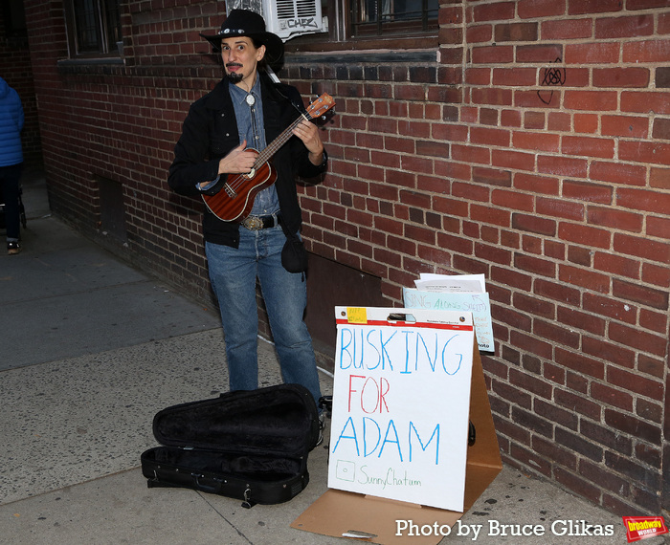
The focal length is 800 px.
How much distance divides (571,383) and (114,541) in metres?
2.04

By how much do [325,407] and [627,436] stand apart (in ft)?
5.45

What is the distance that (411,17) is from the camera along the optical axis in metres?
4.08

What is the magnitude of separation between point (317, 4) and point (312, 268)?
1.64m

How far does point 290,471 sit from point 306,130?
1.57 meters

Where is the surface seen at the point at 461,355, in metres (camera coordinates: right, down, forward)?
(0.53, 0.34, 3.34)

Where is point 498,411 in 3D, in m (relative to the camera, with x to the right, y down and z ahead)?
(0.79, 0.67, 3.88)

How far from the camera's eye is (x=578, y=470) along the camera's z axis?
348cm

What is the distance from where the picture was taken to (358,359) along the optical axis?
11.7 feet

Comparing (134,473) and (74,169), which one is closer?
(134,473)

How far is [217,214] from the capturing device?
3906mm

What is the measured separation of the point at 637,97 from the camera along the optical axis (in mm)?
2902

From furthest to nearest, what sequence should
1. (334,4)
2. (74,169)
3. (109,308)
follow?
(74,169) > (109,308) > (334,4)

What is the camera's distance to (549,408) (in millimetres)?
3561

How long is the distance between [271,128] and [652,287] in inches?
75.1

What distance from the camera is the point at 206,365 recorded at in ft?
17.2

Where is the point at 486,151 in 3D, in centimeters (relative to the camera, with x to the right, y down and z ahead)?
(67, -54, 357)

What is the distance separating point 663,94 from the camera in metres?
2.81

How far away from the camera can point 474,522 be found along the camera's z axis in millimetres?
3373

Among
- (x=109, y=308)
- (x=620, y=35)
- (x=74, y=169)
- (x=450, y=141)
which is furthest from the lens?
(x=74, y=169)

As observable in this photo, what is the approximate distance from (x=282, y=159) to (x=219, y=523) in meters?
1.71

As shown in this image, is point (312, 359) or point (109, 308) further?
point (109, 308)

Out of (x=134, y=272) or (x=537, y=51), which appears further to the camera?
(x=134, y=272)
